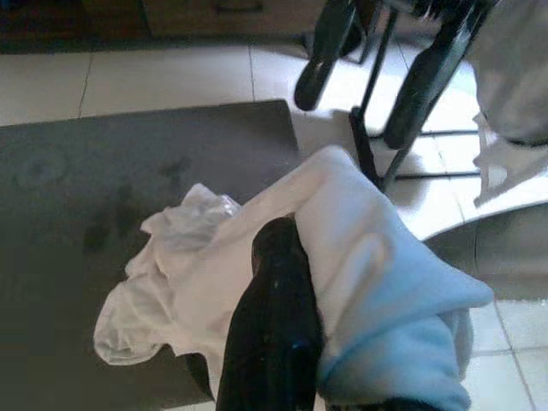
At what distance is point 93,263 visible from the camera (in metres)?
0.48

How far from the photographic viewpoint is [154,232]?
1.309ft

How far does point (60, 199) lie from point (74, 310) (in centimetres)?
17.5

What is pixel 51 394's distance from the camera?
0.42 metres

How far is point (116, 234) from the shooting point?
0.50 m

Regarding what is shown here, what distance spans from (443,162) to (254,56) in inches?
27.47

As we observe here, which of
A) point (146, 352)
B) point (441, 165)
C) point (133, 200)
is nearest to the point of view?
point (146, 352)

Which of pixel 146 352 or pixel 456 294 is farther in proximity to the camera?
pixel 146 352

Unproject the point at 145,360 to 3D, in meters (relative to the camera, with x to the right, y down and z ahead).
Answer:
(-0.155, 0.187, 0.420)

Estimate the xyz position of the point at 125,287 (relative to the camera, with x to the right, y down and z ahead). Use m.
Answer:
(-0.162, 0.090, 0.382)

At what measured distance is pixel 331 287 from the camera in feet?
0.22

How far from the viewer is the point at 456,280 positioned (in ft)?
0.22

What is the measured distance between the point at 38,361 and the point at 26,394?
35 millimetres

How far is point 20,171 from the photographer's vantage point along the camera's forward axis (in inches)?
21.90

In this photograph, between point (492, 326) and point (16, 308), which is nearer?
point (16, 308)

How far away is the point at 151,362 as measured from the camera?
0.42 meters

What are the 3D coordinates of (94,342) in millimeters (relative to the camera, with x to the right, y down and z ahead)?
(-225, 174, 440)

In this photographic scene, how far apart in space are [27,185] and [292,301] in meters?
0.62

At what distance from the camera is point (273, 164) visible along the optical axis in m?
0.56

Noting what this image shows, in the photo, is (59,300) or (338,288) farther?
(59,300)

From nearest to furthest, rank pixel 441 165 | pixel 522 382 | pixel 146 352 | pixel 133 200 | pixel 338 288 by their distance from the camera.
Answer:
pixel 338 288 → pixel 146 352 → pixel 133 200 → pixel 522 382 → pixel 441 165

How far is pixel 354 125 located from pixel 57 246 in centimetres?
82.1

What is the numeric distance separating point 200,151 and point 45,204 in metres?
0.24
